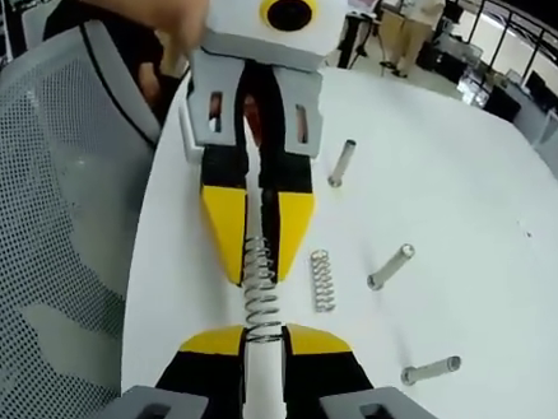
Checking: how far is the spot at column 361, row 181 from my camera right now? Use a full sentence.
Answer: From the viewpoint of this photo, the spot at column 361, row 181 is 316 millimetres away.
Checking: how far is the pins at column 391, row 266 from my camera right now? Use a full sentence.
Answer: From the viewpoint of this photo, the pins at column 391, row 266 is 201 millimetres away.
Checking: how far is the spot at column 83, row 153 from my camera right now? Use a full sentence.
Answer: From the viewpoint of this photo, the spot at column 83, row 153 is 201 millimetres away.
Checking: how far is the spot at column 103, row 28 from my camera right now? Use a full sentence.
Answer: From the viewpoint of this photo, the spot at column 103, row 28 is 201 millimetres away.
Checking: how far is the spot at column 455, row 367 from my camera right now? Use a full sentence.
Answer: From the viewpoint of this photo, the spot at column 455, row 367 is 129 millimetres away.
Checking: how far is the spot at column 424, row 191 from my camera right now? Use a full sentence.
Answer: From the viewpoint of this photo, the spot at column 424, row 191 is 330 millimetres away.
